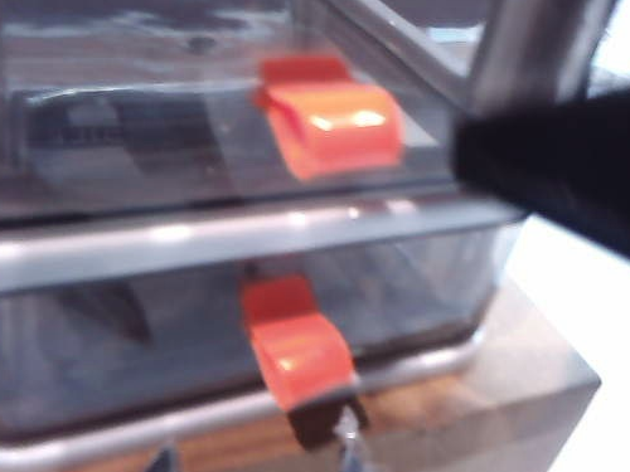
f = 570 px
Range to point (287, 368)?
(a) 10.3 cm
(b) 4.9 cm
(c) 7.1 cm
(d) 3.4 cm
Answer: a
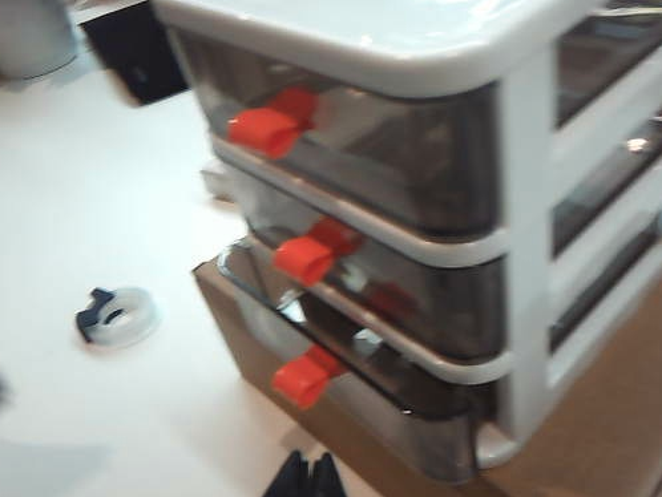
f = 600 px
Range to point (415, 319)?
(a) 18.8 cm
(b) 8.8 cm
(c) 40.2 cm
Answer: a
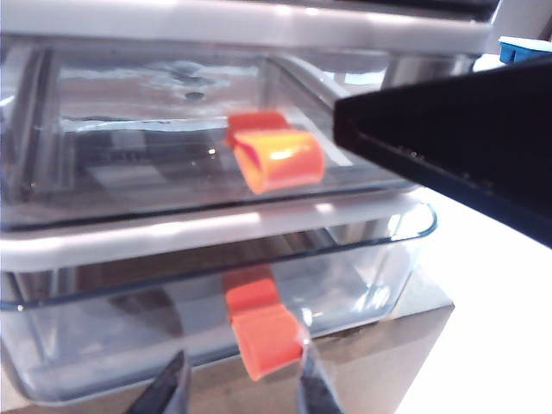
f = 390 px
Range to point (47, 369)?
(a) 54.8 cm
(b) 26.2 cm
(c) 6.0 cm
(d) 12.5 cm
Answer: d
